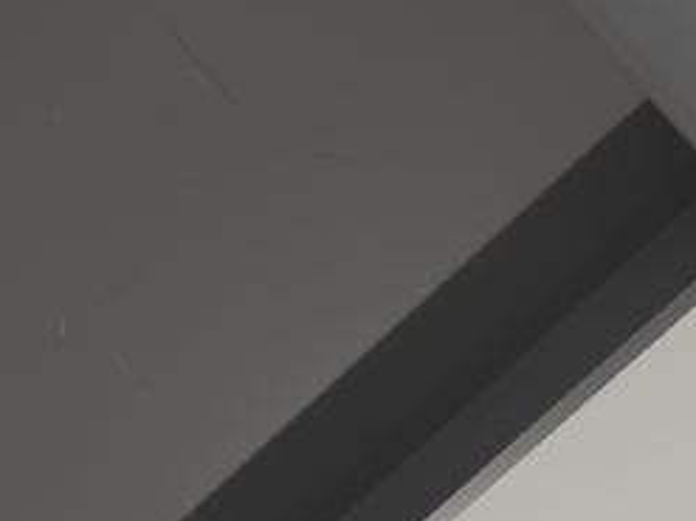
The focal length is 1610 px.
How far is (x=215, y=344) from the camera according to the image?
1.031 feet

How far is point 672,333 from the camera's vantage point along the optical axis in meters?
0.31

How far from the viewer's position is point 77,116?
309 millimetres

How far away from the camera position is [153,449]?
1.047 feet

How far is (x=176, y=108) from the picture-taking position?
0.31m

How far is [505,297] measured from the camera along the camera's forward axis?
30.7cm

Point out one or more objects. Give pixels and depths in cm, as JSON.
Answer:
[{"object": "bin", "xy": [122, 268], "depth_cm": 31.3}]
